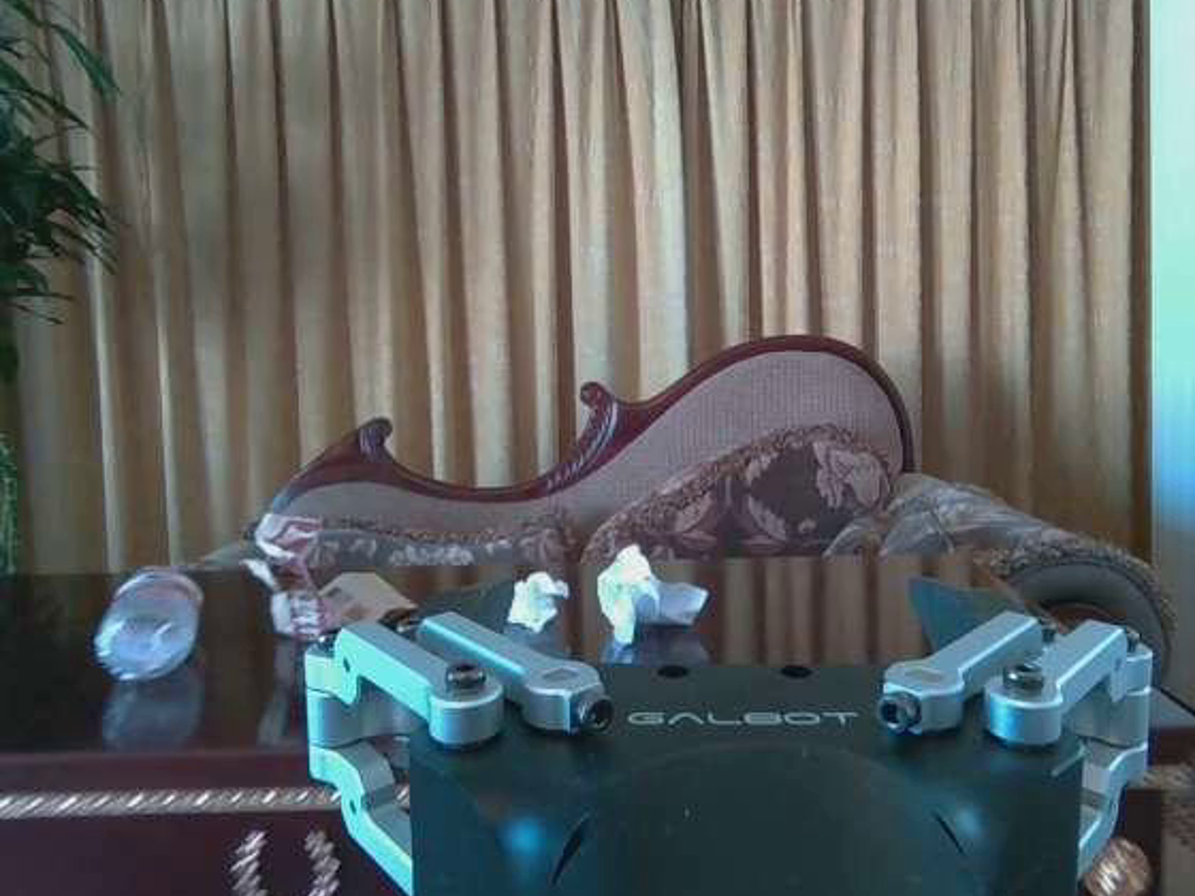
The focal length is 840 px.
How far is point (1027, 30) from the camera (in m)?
2.664
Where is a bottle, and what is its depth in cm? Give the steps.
Pixel: (146, 626)
Edges: (109, 605), (191, 646)
Size in pixels = sqrt((191 - 109)^2 + (646 - 605)^2) = 92 px
True size ≈ 6.7 cm
Distance from the camera = focal length * true size / size in pixels = 840 * 6.7 / 92 = 61.2 cm
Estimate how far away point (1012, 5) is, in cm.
265.5
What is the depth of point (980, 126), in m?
2.679
